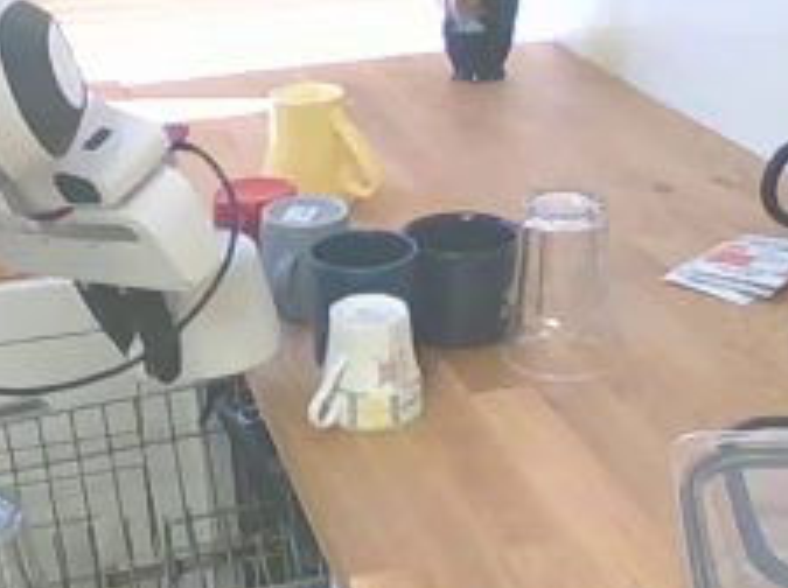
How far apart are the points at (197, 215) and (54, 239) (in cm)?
11.6
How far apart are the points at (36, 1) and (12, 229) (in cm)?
18.4
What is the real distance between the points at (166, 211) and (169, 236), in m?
0.01
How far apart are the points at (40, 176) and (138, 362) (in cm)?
19.3
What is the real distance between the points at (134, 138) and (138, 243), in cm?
6.7
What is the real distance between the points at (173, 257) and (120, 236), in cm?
4.7
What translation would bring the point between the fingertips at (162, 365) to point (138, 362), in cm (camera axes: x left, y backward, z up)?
1.7, 0.8, 0.3
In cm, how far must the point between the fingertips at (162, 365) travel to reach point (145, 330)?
5.2
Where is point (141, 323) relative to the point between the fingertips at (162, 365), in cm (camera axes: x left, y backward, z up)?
1.1, 4.7, 3.2
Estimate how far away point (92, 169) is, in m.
0.84
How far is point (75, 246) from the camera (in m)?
0.92
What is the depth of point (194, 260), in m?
0.87
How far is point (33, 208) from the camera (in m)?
0.87
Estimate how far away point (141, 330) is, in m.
0.96
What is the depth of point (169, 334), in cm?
97.5
